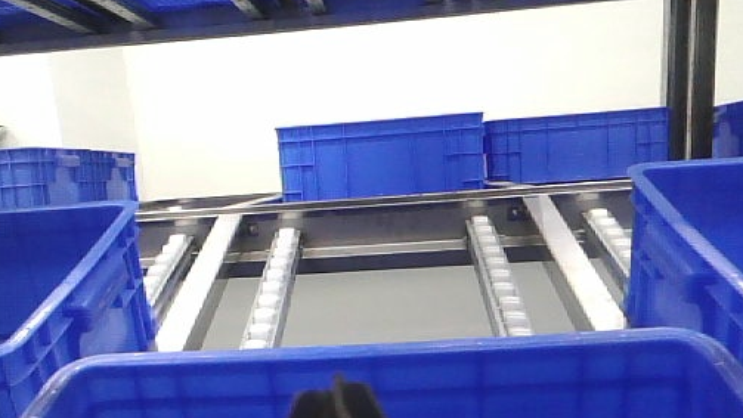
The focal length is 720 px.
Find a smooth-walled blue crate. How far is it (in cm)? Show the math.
Location: (414, 155)
Endpoints: (281, 166), (481, 150)
Span in pixels = √((481 − 281)² + (166 − 150)²) = 201 px
Actual span ≈ 39.0 cm
Distance from the camera = focal length × actual span ÷ span in pixels = 720 × 39.0 ÷ 201 = 139.7 cm
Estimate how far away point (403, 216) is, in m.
1.096
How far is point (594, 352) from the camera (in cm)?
45.5
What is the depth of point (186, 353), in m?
0.490
